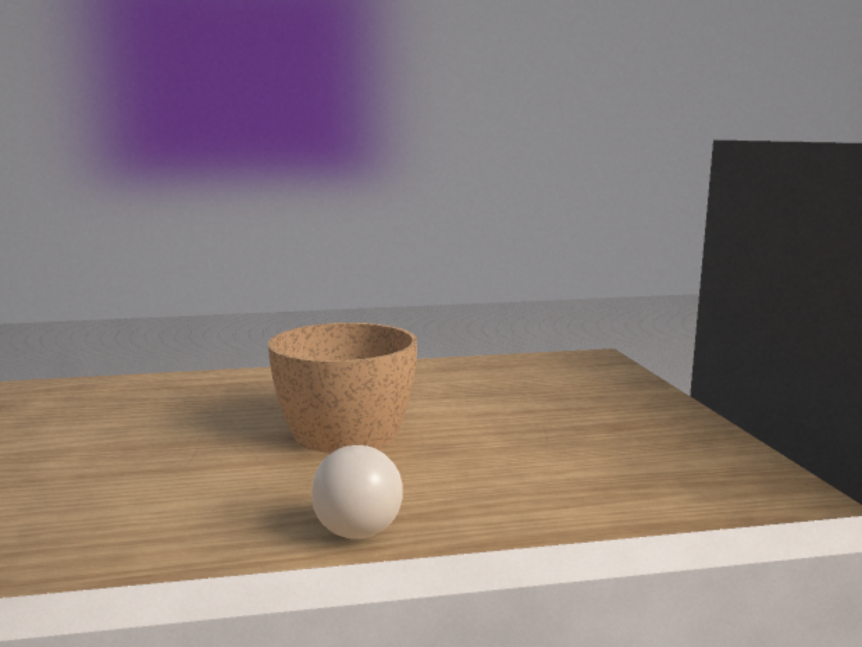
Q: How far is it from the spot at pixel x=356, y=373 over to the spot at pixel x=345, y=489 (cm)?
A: 16.0 centimeters.
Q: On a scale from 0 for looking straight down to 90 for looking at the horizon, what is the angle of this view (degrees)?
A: 76°.
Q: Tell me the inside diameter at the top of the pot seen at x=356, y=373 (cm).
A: 13.2 centimeters.
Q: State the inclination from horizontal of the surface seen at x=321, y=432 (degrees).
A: 72°.
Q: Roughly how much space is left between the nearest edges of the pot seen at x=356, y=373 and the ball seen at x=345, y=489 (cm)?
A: 9.9 centimeters.
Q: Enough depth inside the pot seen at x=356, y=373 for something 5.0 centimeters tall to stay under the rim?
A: Yes.
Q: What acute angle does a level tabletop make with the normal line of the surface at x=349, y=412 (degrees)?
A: 13°.
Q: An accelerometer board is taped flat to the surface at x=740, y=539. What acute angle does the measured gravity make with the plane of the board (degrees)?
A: 90°.
